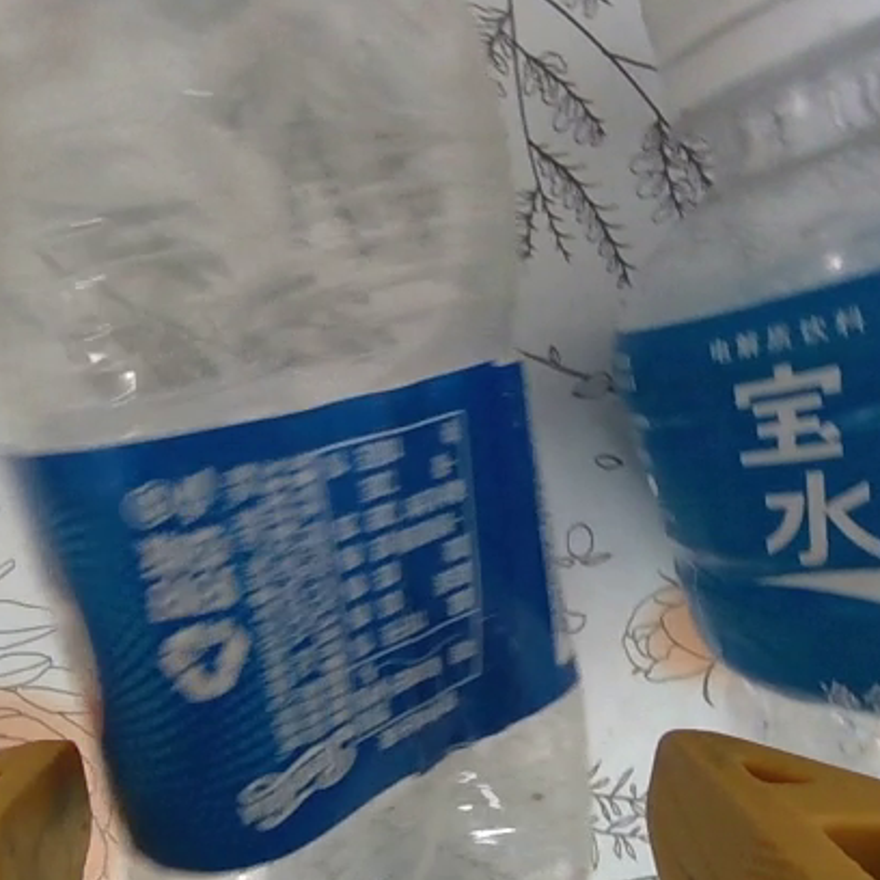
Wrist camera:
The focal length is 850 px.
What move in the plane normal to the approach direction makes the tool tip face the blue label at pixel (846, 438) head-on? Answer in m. 0.046 m to the right; 0.039 m up
